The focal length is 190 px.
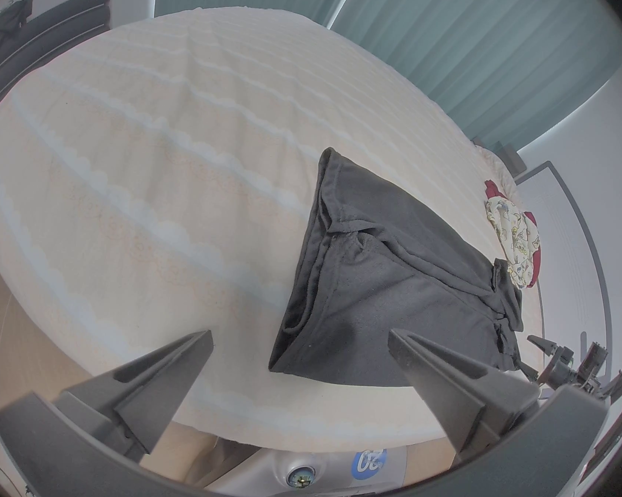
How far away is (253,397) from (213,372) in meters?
0.03

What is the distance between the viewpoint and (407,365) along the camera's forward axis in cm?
7.6

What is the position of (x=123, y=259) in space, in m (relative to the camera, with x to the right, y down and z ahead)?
(-0.121, 0.008, 0.092)

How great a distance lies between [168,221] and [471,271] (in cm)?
38.3

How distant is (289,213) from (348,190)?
0.07m

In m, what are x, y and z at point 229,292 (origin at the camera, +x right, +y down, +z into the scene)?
(-0.053, 0.029, 0.117)

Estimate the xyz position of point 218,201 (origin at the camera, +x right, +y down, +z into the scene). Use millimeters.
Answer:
(-70, -35, 134)

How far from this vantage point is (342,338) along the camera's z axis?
13.0 cm

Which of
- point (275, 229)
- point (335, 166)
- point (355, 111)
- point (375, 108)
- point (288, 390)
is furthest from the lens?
point (375, 108)

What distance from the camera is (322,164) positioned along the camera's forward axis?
0.19m

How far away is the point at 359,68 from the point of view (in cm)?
45.3

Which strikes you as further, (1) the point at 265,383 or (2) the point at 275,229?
(2) the point at 275,229

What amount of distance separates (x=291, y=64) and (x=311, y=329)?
43.4cm

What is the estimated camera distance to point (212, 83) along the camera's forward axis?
0.18m

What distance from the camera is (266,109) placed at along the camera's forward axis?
0.20 meters

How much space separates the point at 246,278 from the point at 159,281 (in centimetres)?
5.8

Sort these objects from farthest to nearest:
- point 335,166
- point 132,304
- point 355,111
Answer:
point 355,111, point 335,166, point 132,304

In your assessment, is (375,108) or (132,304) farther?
(375,108)

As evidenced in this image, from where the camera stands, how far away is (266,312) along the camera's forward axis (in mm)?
123

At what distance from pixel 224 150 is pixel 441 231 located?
0.29 meters

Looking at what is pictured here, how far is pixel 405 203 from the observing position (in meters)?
0.22

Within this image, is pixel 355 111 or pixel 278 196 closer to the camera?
pixel 278 196

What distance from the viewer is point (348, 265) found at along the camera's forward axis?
150mm
